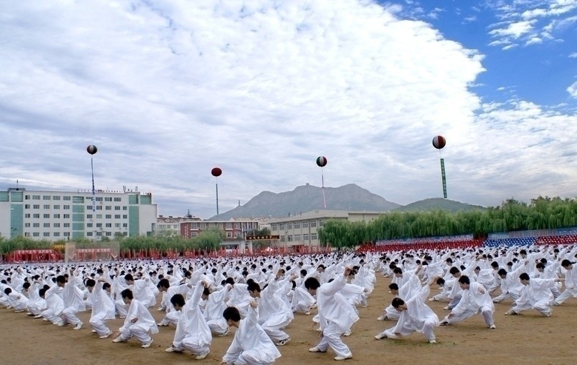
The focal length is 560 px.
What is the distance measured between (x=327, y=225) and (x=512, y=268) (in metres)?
38.4

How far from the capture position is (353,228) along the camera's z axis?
5001 cm

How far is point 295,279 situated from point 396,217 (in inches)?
1411

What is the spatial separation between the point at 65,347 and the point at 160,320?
2964mm

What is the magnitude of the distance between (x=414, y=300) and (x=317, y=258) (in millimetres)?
17464

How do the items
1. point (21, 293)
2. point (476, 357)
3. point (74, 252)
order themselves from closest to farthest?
point (476, 357)
point (21, 293)
point (74, 252)

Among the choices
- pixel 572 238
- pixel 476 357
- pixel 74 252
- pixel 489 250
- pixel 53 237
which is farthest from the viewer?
pixel 53 237

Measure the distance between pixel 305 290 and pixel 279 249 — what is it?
36.8 metres

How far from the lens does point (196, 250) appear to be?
55613mm

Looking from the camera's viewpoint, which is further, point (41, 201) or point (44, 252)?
point (41, 201)

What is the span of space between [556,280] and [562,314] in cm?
110

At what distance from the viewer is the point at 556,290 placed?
1166cm

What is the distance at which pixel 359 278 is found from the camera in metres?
14.3

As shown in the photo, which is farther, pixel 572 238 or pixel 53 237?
pixel 53 237

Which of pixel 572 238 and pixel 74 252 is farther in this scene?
pixel 74 252

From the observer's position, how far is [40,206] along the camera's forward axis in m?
78.4

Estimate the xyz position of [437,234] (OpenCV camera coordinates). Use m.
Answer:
(11.56, 4.02, 42.96)

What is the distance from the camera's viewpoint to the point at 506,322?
951cm

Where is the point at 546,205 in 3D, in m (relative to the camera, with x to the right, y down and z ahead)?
(16.83, 1.51, 35.81)

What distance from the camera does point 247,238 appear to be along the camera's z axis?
61509mm

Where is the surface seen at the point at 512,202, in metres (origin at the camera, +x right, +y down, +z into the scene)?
(15.81, 1.42, 38.86)

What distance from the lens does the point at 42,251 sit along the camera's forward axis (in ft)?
168

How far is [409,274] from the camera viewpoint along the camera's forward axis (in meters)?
10.7
